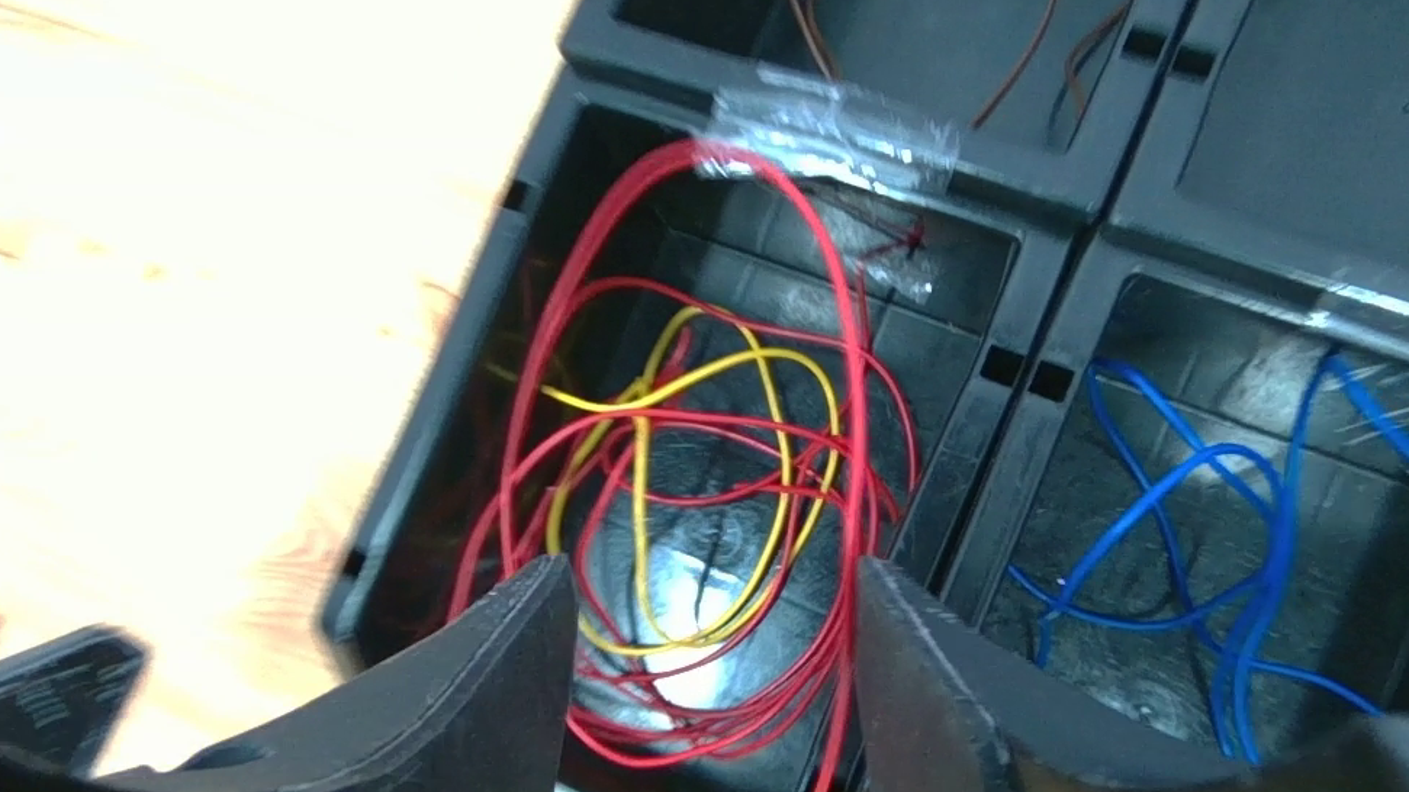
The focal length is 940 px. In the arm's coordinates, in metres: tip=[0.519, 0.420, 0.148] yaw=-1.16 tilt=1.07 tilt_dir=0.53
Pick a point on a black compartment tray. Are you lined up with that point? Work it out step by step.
Black compartment tray: pixel (1392, 164)
Going straight down, the gripper lands at: (799, 605)
Error right in the picture ≈ 0.158 m
Error up in the picture ≈ 0.111 m
Picture right, in the arm's axes = (cos(yaw), sin(yaw)) = (cos(-1.16), sin(-1.16)) = (0.399, -0.917)
Picture up, in the arm's axes = (-sin(yaw), cos(yaw)) = (0.917, 0.399)
Move = error right × picture right + error up × picture up = 0.158 × (0.399, -0.917) + 0.111 × (0.917, 0.399) = (0.165, -0.101) m
Goal = tip + move = (0.519, 0.420) + (0.165, -0.101) = (0.684, 0.319) m
Length of the move = √(0.165² + (-0.101)²) = 0.193 m
Lined up (within 0.02 m)? 0.193 ≥ 0.02, so no
